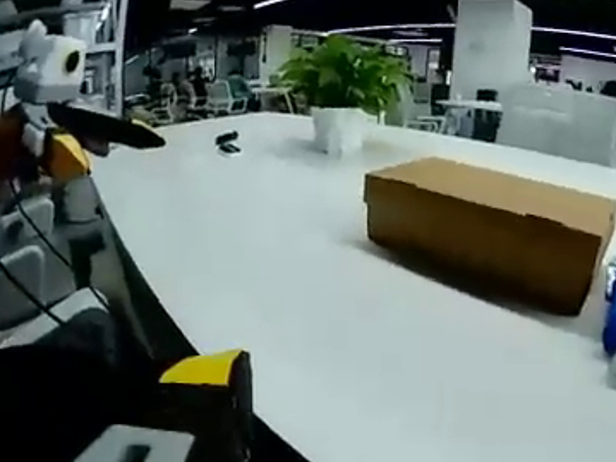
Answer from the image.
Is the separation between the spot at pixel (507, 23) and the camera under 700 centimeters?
yes

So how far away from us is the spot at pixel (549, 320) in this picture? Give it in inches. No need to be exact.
approx. 12 inches

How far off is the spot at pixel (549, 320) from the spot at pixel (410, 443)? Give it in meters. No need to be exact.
approx. 0.20 meters

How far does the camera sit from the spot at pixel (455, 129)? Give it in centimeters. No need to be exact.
approx. 364 centimeters

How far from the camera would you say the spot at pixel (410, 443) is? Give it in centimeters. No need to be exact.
approx. 21 centimeters

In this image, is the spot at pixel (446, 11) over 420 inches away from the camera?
no

